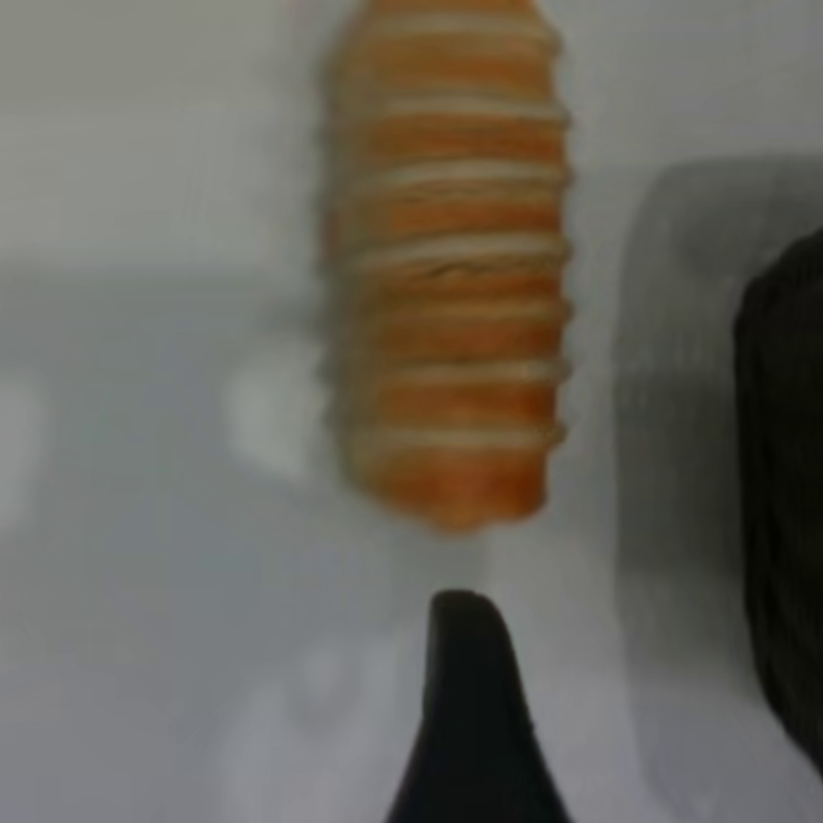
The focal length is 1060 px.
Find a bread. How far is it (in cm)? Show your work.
Location: (445, 242)
Edges: (327, 265), (564, 265)
Span in pixels = 564 - 327 = 237 px
Actual span ≈ 6.2 cm
Depth = focal length * actual span / span in pixels = 1060 * 6.2 / 237 = 27.7 cm
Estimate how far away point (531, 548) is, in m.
0.311
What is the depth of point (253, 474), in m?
0.298
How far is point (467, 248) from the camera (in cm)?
26.5
